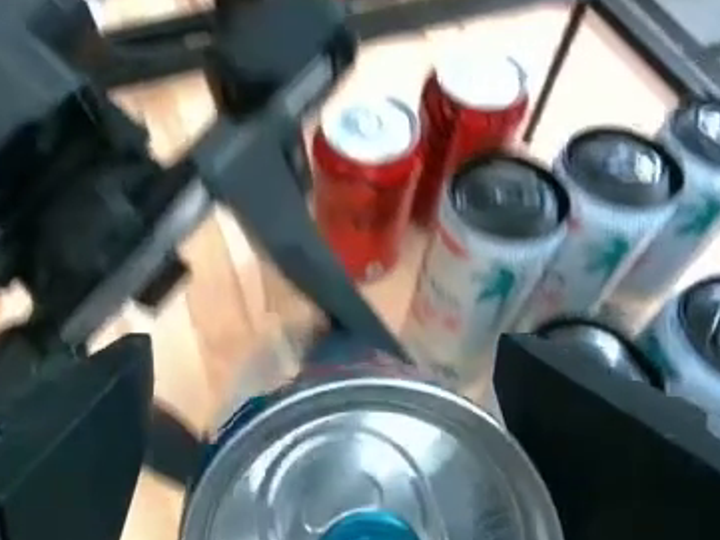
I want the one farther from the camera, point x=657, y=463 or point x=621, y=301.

point x=621, y=301

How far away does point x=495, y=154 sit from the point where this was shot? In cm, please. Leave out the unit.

31.5

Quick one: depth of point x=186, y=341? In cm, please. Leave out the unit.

46.3

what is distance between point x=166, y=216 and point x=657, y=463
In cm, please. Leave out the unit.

14.2

